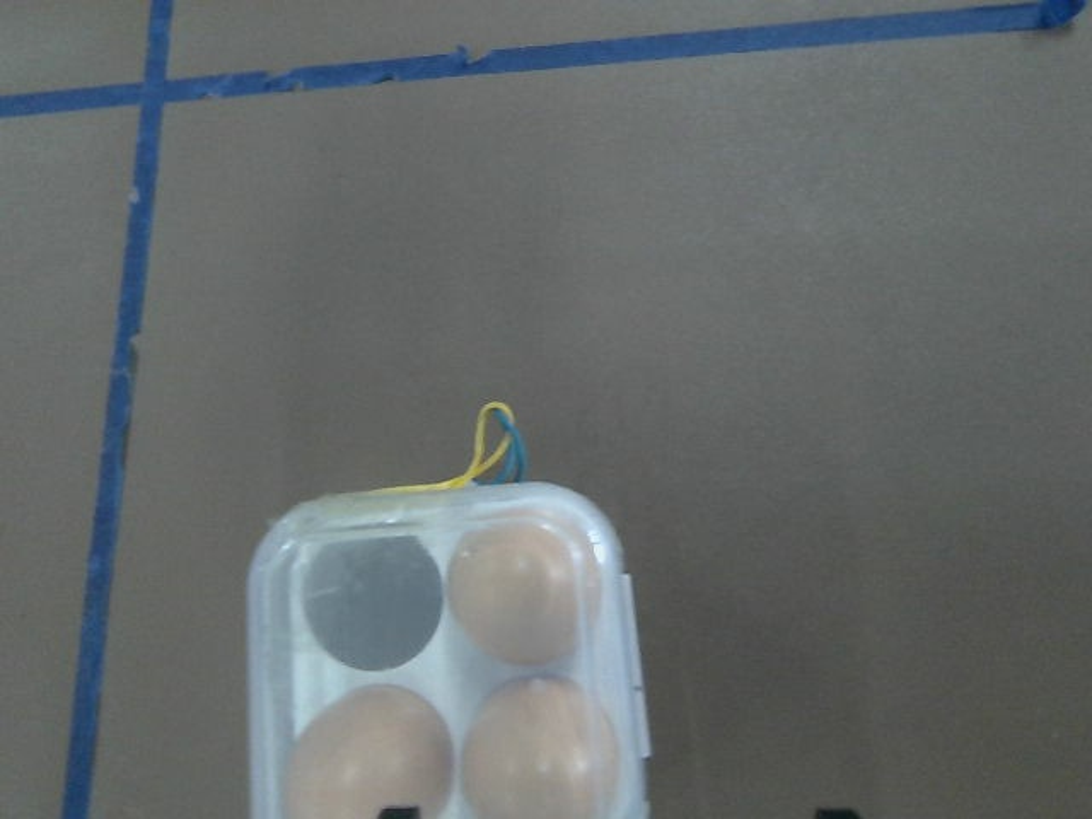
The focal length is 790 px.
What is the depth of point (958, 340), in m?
0.257
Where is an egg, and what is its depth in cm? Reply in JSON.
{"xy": [372, 755], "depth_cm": 21.1}
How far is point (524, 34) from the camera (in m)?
0.299
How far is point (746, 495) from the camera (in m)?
0.258
